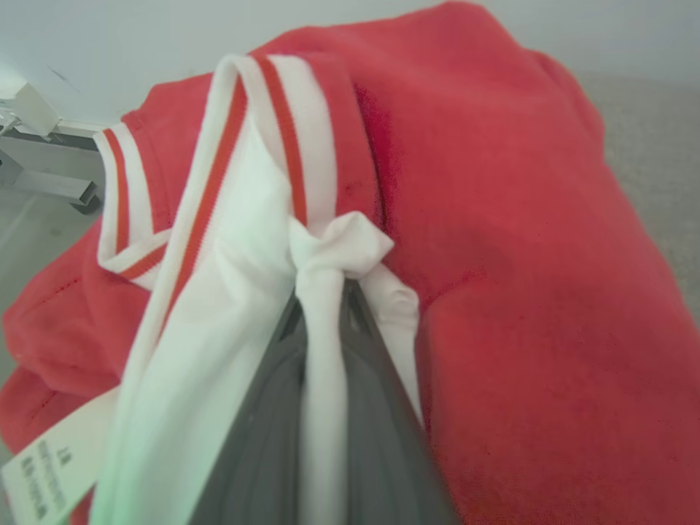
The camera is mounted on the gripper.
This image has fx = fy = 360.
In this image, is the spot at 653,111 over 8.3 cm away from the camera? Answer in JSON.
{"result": true}
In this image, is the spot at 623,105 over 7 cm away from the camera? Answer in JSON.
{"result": true}
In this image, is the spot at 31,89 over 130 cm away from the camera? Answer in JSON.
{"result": false}
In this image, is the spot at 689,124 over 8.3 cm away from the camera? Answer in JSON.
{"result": true}
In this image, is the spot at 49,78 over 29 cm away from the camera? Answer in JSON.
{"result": true}
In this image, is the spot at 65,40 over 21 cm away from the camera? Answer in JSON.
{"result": true}
